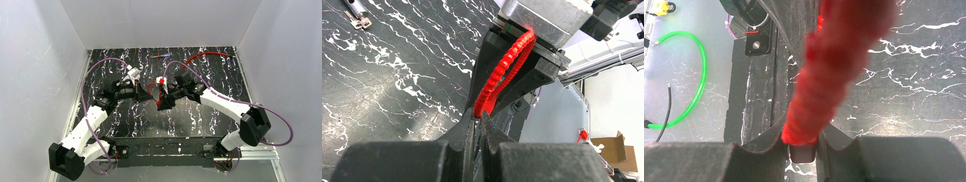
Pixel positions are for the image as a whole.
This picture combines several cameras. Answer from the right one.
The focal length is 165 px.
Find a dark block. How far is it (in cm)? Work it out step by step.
Position in the image: (801, 153)
Endpoints: (790, 154), (815, 153)
Apparent span = √((815 - 790)² + (154 - 153)²) = 25 px
Physical span ≈ 1.6 cm
Distance from the camera = focal length · physical span / apparent span = 165 · 1.6 / 25 = 10.6 cm
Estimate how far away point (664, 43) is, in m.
0.54
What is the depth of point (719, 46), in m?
0.45
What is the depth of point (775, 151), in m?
0.07
